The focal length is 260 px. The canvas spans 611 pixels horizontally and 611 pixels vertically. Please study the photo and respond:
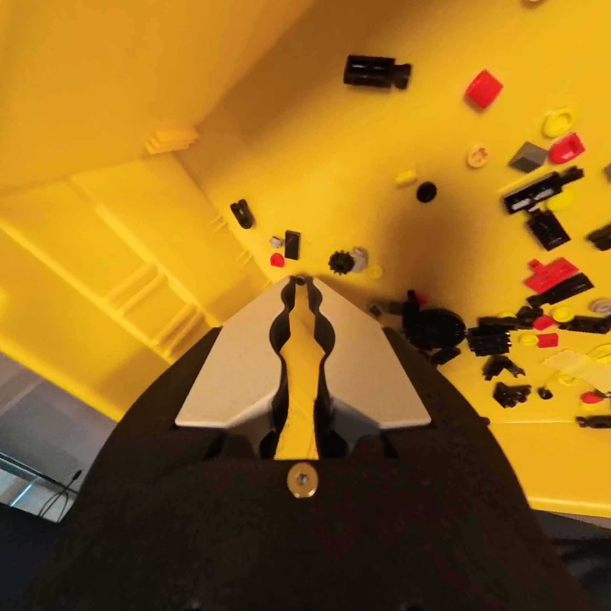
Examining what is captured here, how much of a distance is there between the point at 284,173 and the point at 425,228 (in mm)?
70

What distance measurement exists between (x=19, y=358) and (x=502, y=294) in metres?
0.190

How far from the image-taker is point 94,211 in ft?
0.317

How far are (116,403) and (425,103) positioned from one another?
0.497 feet

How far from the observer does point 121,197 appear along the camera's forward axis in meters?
0.104

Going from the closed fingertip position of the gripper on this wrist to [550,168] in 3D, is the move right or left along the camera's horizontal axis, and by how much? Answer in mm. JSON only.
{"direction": "right", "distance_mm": 89}

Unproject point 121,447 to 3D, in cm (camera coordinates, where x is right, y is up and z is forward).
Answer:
(-4.2, -3.3, 5.9)

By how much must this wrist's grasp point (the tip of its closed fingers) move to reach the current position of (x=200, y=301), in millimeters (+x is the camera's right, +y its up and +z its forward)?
(-50, -13, -30)

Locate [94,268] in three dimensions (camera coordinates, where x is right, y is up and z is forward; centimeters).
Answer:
(-7.6, 1.3, 9.2)

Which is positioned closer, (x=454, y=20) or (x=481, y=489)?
(x=481, y=489)

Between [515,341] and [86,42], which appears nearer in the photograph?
[86,42]

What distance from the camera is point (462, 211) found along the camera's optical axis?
0.359ft

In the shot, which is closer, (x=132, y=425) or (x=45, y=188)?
(x=132, y=425)

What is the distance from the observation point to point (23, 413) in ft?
5.644

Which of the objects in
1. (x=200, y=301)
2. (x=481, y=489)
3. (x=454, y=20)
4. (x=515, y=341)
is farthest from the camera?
(x=515, y=341)

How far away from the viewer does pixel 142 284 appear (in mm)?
104

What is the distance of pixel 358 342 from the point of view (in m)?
0.090

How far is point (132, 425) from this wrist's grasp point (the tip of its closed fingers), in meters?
0.108

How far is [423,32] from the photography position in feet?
0.266

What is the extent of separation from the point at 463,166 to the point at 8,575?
1.234 m

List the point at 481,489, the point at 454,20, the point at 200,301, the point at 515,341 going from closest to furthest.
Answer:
the point at 481,489, the point at 454,20, the point at 200,301, the point at 515,341

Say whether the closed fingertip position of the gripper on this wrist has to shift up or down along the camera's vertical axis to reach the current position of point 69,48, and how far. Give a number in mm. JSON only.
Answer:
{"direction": "up", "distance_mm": 38}

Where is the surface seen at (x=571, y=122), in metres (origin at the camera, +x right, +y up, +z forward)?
(0.086, 0.059, 0.083)

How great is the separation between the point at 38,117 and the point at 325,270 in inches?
4.61

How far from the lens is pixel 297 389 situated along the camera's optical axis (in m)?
0.161

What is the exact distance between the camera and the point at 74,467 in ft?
6.379

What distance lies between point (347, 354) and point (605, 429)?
0.204m
